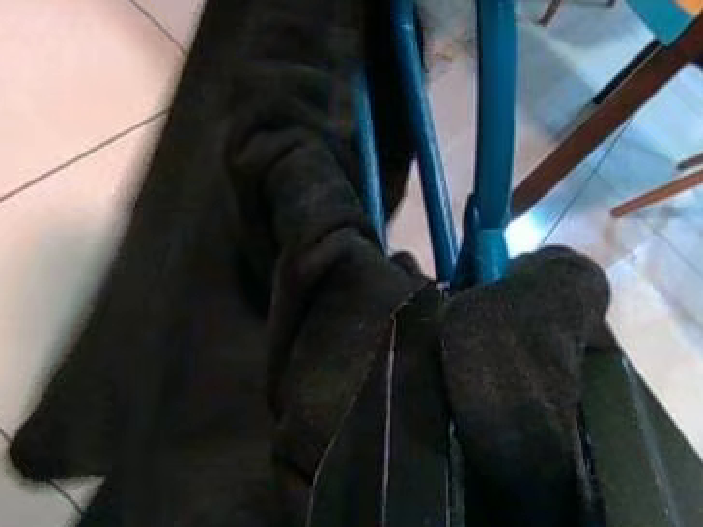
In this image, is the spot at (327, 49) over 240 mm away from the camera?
no
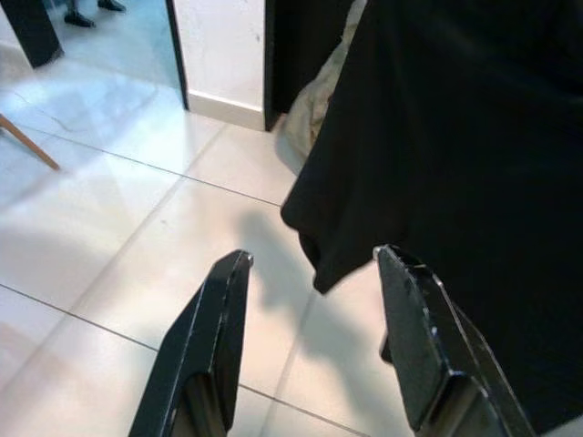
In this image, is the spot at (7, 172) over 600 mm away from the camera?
yes
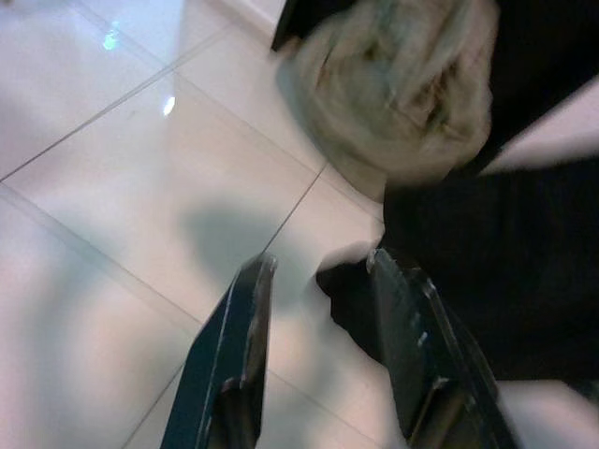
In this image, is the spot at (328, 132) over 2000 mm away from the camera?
no
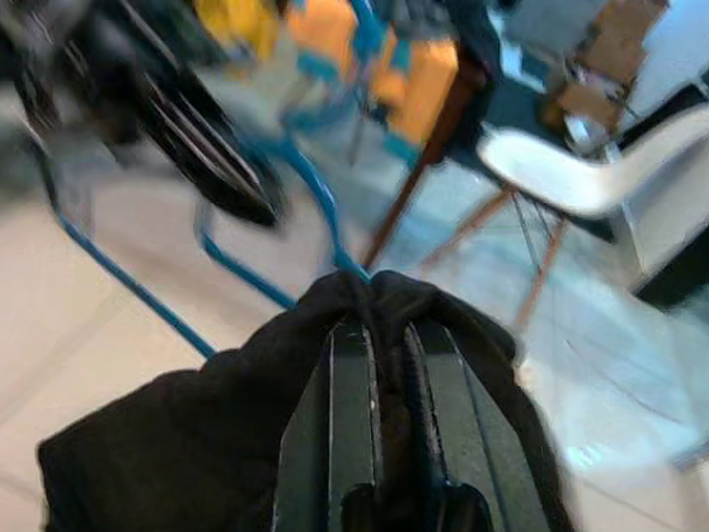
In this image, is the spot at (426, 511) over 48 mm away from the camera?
yes
